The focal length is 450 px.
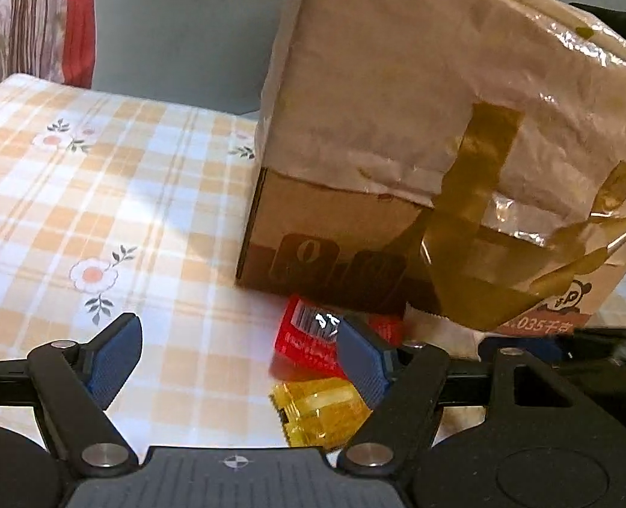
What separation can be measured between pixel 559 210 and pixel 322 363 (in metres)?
0.17

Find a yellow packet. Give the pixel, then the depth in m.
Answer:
(320, 416), 0.225 m

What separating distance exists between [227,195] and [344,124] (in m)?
0.17

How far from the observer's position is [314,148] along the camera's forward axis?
0.23 m

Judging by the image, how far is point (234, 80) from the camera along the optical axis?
1436mm

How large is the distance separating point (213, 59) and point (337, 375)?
130.0 centimetres

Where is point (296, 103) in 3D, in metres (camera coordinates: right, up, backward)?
(-0.007, 0.073, -0.211)

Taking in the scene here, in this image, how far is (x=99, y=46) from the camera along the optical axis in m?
0.95

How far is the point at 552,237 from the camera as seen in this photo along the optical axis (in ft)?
0.85

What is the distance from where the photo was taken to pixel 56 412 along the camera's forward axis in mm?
66

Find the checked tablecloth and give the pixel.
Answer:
(7, 230)

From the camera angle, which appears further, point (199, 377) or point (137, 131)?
point (137, 131)

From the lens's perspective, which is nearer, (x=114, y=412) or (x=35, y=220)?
(x=114, y=412)

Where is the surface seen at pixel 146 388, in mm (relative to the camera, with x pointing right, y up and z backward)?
(-85, -73, -219)

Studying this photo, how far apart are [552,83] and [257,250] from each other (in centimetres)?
19.7

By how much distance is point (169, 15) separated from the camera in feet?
3.51

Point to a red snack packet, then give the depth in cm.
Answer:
(305, 335), 26.0 cm

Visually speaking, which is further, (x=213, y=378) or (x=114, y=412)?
(x=213, y=378)

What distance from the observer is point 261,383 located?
245 millimetres

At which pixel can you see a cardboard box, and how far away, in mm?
(428, 122), 217 mm

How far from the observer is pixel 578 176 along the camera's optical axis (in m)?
0.24
